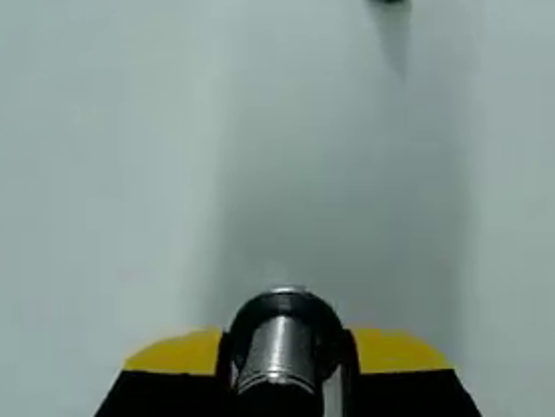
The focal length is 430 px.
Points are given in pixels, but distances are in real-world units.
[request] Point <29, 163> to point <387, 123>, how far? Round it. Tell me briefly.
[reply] approx 15 cm
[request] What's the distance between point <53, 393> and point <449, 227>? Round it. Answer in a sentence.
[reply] My estimate is 18 cm.
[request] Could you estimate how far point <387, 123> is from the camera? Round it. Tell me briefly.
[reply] Approximately 15 cm.
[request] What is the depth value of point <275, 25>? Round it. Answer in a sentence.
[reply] I'd say 15 cm.
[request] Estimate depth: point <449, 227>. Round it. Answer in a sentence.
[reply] Point <449, 227> sits about 15 cm away.
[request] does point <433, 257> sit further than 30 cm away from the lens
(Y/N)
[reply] N.
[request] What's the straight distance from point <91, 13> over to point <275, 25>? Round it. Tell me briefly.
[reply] ~8 cm
